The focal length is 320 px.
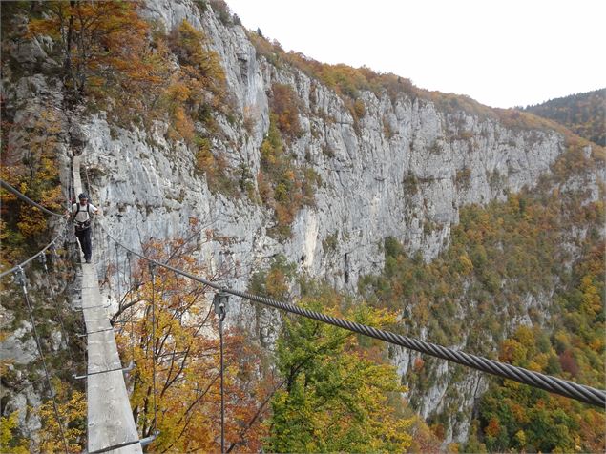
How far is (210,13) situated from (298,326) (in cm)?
1965

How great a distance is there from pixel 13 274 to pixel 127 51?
7849 millimetres

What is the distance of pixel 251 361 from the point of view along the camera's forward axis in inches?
600

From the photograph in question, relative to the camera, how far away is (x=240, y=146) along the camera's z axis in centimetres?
1967

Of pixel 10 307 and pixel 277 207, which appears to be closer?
pixel 10 307

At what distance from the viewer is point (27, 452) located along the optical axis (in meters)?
4.97

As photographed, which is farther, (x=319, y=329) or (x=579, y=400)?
(x=319, y=329)

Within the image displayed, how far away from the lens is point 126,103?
11258mm

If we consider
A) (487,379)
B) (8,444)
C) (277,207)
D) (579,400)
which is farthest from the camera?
(487,379)

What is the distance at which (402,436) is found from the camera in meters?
9.82

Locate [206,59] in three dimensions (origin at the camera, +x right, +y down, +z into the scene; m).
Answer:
(-5.14, -8.93, 17.19)

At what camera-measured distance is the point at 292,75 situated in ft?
109

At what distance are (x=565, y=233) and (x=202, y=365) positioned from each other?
83.2m

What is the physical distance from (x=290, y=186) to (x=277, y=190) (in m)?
1.53

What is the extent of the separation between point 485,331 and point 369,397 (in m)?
51.3

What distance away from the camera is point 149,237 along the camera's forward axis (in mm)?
11000

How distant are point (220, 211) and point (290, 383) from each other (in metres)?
9.31

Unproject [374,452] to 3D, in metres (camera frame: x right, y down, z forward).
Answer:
(1.89, 5.96, 8.51)

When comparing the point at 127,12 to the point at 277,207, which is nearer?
the point at 127,12

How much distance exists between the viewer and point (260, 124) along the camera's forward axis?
24688 millimetres

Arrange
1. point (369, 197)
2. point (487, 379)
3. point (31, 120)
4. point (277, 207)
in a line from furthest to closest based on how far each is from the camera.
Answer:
point (487, 379) > point (369, 197) > point (277, 207) > point (31, 120)

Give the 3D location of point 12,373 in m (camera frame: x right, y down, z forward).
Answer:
(-5.31, 2.68, 5.90)

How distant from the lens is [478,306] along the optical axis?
53.2 m
